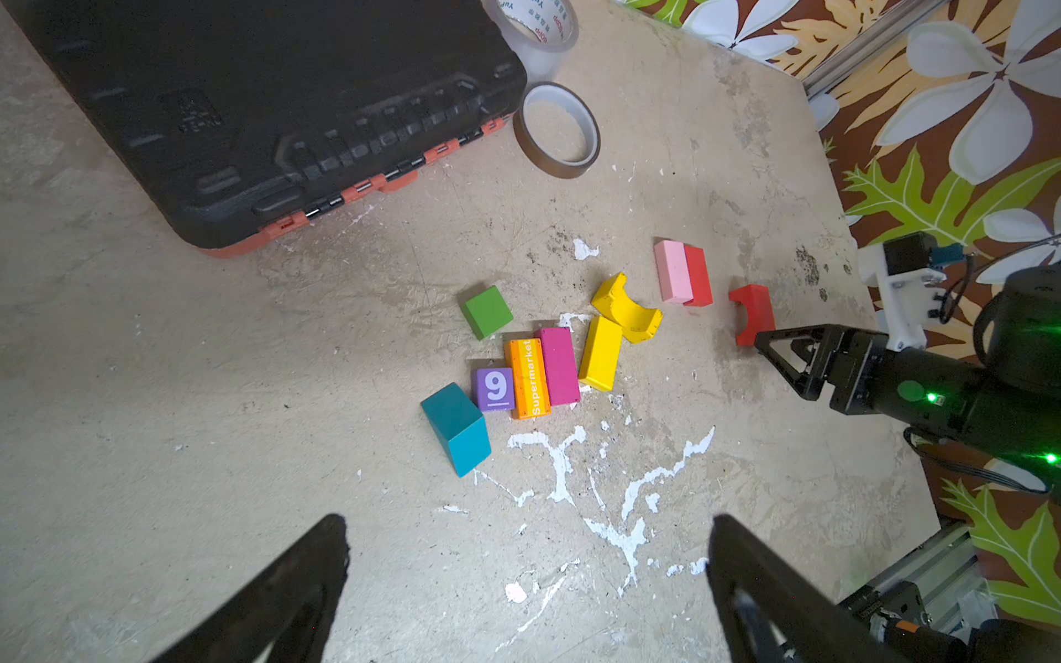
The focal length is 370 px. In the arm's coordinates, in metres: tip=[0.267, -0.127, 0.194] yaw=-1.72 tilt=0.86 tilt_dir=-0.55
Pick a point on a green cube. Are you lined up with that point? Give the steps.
Green cube: at (488, 314)
Spot straight below the gripper: (411, 487)
Offset right in the picture ~ 0.045 m
Offset up in the picture ~ 0.118 m
Picture right, in the arm's axes = (cos(yaw), sin(yaw)) = (cos(-1.72), sin(-1.72)) = (-0.149, -0.989)
Picture up, in the arm's axes = (-sin(yaw), cos(yaw)) = (0.989, -0.149)
Move = offset right * picture right + offset up * picture up = 0.045 * (-0.149, -0.989) + 0.118 * (0.989, -0.149) = (0.110, -0.062) m
Target = tip + move = (0.267, -0.127) + (0.110, -0.062) = (0.377, -0.189) m
Distance to move = sqrt(0.110**2 + (-0.062)**2) = 0.126 m
Lined up (within 0.02 m)? 0.126 >= 0.02, so no
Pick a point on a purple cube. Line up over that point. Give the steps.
Purple cube: at (495, 392)
Spot straight below the gripper: (411, 487)
Offset right in the picture ~ 0.052 m
Offset up in the picture ~ 0.061 m
Picture right, in the arm's axes = (cos(yaw), sin(yaw)) = (cos(-1.72), sin(-1.72)) = (-0.149, -0.989)
Picture up, in the arm's axes = (-sin(yaw), cos(yaw)) = (0.989, -0.149)
Move = offset right * picture right + offset up * picture up = 0.052 * (-0.149, -0.989) + 0.061 * (0.989, -0.149) = (0.053, -0.061) m
Target = tip + move = (0.267, -0.127) + (0.053, -0.061) = (0.320, -0.188) m
Distance to move = sqrt(0.053**2 + (-0.061)**2) = 0.081 m
Lined up before the move (within 0.02 m)? 0.081 >= 0.02, so no
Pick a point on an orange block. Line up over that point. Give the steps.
Orange block: at (521, 351)
Spot straight below the gripper: (411, 487)
Offset right in the picture ~ 0.074 m
Offset up in the picture ~ 0.093 m
Picture right, in the arm's axes = (cos(yaw), sin(yaw)) = (cos(-1.72), sin(-1.72)) = (-0.149, -0.989)
Picture up, in the arm's axes = (-sin(yaw), cos(yaw)) = (0.989, -0.149)
Move = offset right * picture right + offset up * picture up = 0.074 * (-0.149, -0.989) + 0.093 * (0.989, -0.149) = (0.081, -0.087) m
Target = tip + move = (0.267, -0.127) + (0.081, -0.087) = (0.348, -0.214) m
Distance to move = sqrt(0.081**2 + (-0.087)**2) = 0.119 m
Lined up before the move (within 0.02 m)? 0.119 >= 0.02, so no
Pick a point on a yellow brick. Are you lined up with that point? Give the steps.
Yellow brick: at (605, 332)
Spot straight below the gripper: (411, 487)
Offset right in the picture ~ 0.156 m
Offset up in the picture ~ 0.118 m
Picture right, in the arm's axes = (cos(yaw), sin(yaw)) = (cos(-1.72), sin(-1.72)) = (-0.149, -0.989)
Picture up, in the arm's axes = (-sin(yaw), cos(yaw)) = (0.989, -0.149)
Move = offset right * picture right + offset up * picture up = 0.156 * (-0.149, -0.989) + 0.118 * (0.989, -0.149) = (0.093, -0.172) m
Target = tip + move = (0.267, -0.127) + (0.093, -0.172) = (0.360, -0.299) m
Distance to move = sqrt(0.093**2 + (-0.172)**2) = 0.196 m
Lined up (within 0.02 m)? 0.196 >= 0.02, so no
